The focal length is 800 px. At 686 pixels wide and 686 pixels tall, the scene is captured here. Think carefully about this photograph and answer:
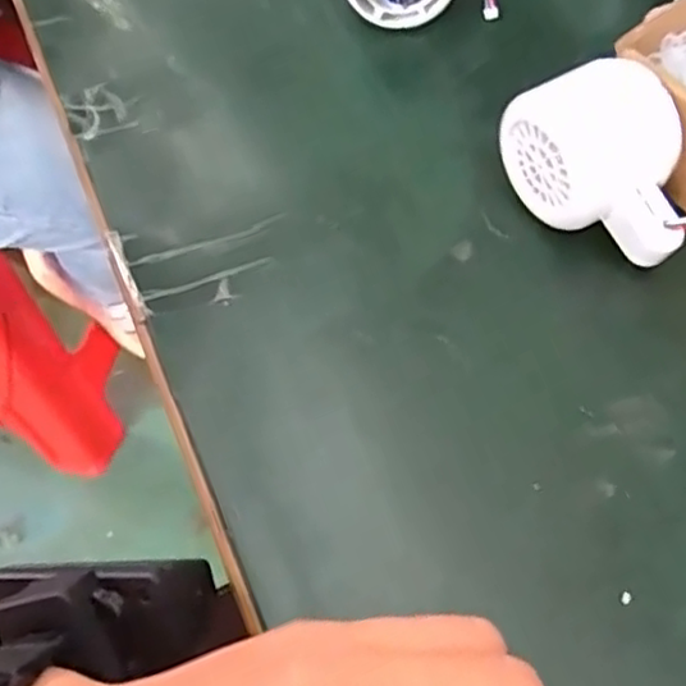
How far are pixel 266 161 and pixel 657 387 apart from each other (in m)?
0.194

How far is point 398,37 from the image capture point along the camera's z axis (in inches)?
16.20

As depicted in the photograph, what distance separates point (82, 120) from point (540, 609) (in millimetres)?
292

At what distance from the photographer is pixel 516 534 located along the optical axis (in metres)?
0.271

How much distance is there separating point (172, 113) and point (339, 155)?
0.275 ft

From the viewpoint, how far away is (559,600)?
259mm

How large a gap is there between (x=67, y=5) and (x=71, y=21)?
1.4 cm

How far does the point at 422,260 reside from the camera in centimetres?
33.2

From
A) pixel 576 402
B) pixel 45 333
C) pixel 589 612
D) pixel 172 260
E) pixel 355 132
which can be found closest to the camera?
pixel 589 612

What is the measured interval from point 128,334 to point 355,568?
2.719 feet

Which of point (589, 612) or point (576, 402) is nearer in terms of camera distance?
point (589, 612)

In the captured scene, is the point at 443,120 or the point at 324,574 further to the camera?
the point at 443,120

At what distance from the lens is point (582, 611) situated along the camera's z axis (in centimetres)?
25.7

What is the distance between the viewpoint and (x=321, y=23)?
0.424m

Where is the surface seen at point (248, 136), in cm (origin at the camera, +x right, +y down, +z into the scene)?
(-4.3, -9.7, 37.4)

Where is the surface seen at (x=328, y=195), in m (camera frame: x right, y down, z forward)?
(-0.006, -0.065, 0.352)

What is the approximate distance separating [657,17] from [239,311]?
0.705 feet

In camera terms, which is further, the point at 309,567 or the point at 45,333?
the point at 45,333

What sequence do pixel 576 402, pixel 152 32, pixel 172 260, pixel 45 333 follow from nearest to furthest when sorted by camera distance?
pixel 576 402, pixel 172 260, pixel 152 32, pixel 45 333

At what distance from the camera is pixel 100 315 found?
3.329 feet

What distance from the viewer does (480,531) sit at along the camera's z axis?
10.66 inches

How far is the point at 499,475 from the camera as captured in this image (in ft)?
0.923

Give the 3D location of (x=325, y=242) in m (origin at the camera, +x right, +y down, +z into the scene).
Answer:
(-0.007, -0.043, 0.339)
